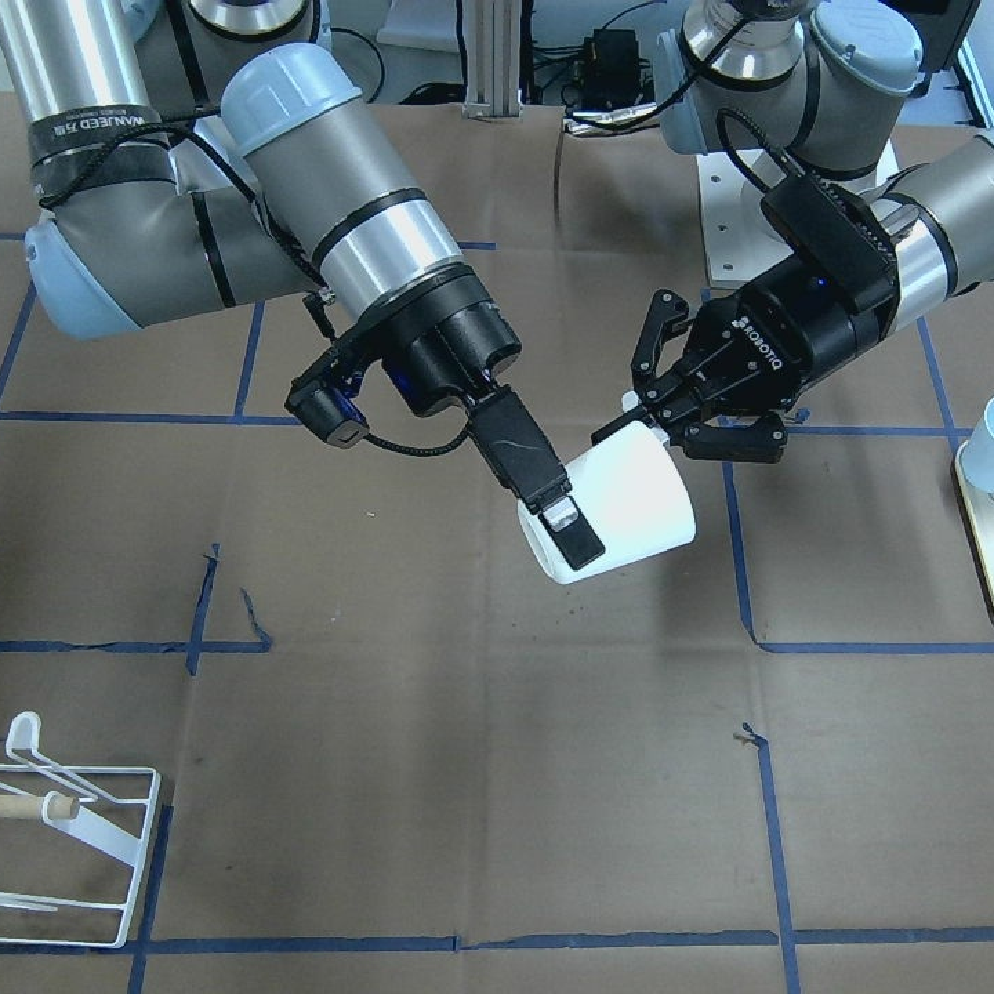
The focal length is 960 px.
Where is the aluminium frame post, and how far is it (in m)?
(493, 26), 1.091 m
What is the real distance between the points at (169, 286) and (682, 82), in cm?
54.5
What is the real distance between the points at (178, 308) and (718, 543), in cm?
52.0
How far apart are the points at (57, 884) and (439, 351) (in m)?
0.536
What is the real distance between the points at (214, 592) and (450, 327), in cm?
45.7
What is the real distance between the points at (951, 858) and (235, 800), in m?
0.583
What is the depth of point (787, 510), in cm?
93.9
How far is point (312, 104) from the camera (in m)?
0.521
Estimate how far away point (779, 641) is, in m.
0.868
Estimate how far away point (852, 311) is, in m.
0.556
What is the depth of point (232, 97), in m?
0.531
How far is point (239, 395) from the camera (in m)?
0.978
